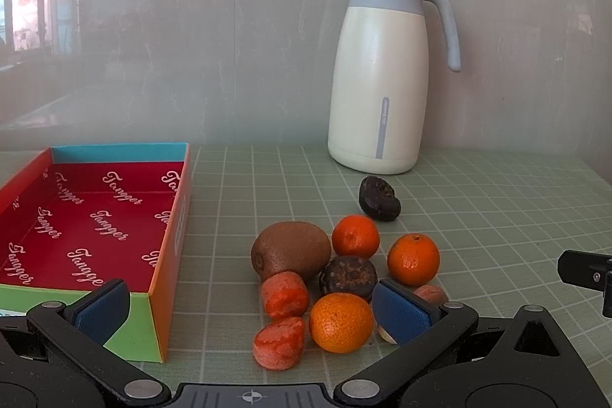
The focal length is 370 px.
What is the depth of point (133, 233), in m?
0.330
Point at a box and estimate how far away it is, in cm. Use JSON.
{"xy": [85, 216], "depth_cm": 35.3}
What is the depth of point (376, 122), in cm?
43.1
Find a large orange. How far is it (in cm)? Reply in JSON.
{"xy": [341, 319], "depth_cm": 20.1}
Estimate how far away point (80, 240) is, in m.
0.316
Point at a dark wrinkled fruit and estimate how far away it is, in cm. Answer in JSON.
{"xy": [377, 198], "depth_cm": 35.6}
